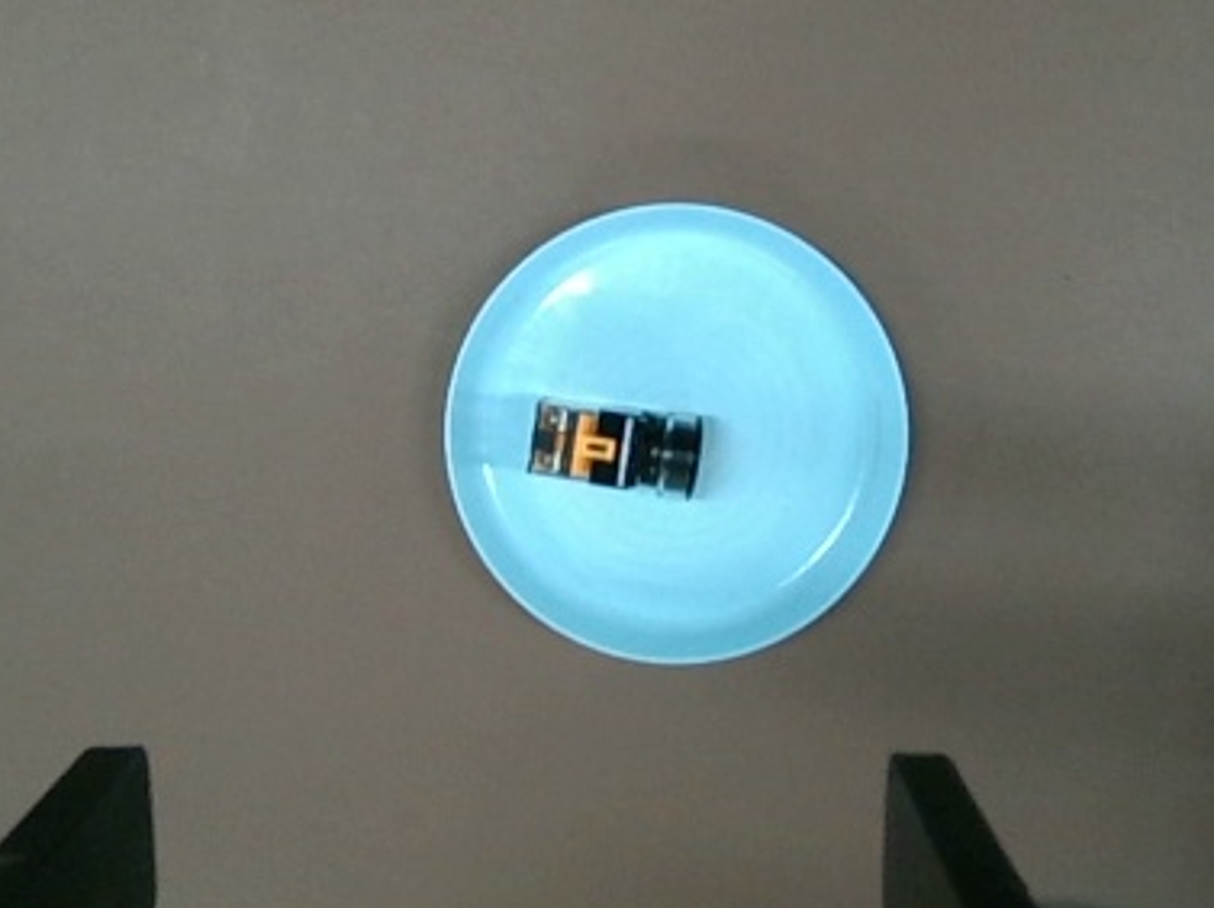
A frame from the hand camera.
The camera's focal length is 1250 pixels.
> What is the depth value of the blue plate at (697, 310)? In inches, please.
20.2 inches
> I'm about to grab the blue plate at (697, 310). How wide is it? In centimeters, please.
18.7 centimeters
